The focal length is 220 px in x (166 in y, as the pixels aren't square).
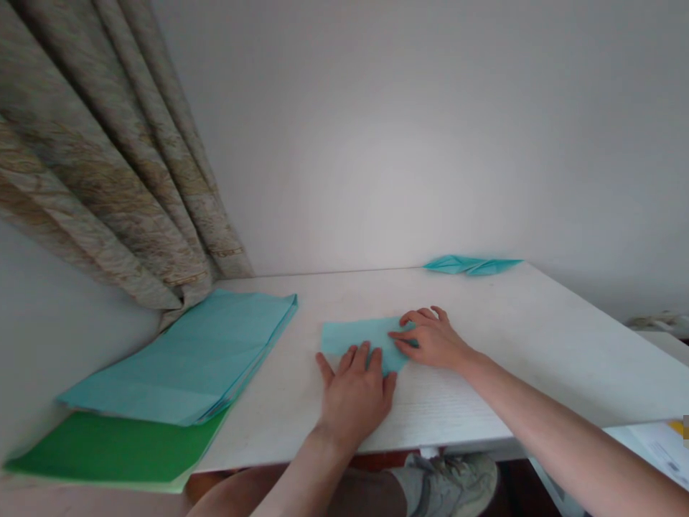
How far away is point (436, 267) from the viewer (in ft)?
1.99

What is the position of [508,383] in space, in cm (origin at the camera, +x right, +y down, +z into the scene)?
(20.9, 21.0, 26.5)

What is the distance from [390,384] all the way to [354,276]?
0.35 metres

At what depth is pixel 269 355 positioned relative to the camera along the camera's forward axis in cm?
41.7

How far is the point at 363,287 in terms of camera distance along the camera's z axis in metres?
0.56

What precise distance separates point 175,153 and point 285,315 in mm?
417

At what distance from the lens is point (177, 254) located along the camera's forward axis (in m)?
0.43

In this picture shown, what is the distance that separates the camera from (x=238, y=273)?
2.143 feet

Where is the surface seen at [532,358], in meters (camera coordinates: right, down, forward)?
(0.304, 0.215, 0.330)

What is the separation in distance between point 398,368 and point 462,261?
405 mm

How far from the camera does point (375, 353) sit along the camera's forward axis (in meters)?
0.38

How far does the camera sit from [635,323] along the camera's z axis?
33.62 inches

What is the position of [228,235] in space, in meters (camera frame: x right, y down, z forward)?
(-0.261, -0.072, 0.549)

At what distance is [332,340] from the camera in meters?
0.42

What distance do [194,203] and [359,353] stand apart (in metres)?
0.47

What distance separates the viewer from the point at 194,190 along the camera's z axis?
0.45 meters
